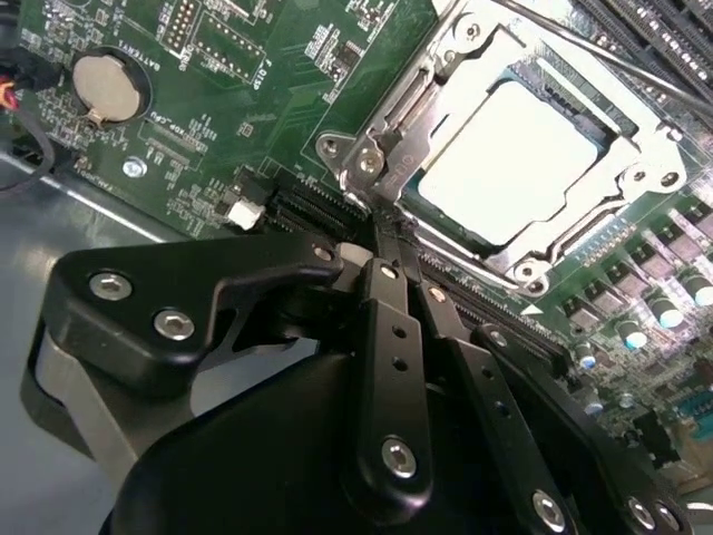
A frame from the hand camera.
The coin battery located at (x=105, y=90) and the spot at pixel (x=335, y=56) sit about 7.1cm from each other.
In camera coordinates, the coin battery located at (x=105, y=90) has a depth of 13.3cm.
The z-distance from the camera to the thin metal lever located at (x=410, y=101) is 12.7cm.
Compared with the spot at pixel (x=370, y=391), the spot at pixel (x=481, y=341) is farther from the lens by 4.1cm.
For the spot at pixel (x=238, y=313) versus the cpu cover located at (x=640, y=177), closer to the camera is the spot at pixel (x=238, y=313).
